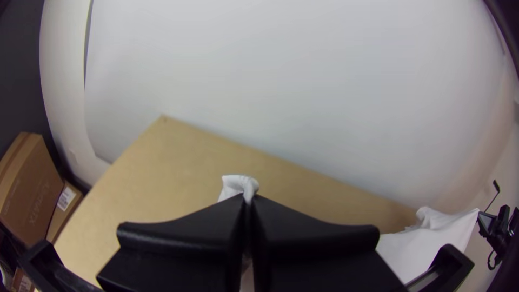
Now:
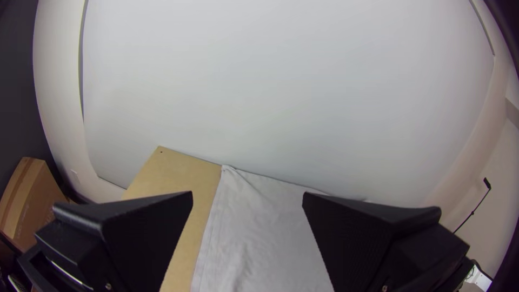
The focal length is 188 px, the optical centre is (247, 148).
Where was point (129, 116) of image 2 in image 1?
[131, 81]
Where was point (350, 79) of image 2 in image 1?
[373, 52]
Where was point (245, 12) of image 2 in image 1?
out of view
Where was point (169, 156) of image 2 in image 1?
[171, 125]
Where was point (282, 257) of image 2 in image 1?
hidden
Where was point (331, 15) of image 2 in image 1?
out of view
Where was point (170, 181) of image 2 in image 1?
[169, 150]
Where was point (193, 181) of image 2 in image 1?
[196, 153]
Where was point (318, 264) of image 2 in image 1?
hidden
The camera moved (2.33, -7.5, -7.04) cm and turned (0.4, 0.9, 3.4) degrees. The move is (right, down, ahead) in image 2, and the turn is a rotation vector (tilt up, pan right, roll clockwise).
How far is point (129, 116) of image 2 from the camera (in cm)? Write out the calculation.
Same point in image 1: (131, 81)
Lens distortion: too large to triangulate
Depth by eye ≈ 54.0 cm
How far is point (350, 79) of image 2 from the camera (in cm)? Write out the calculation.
Same point in image 1: (373, 52)
Lens distortion: too large to triangulate
Depth by eye ≈ 43.0 cm
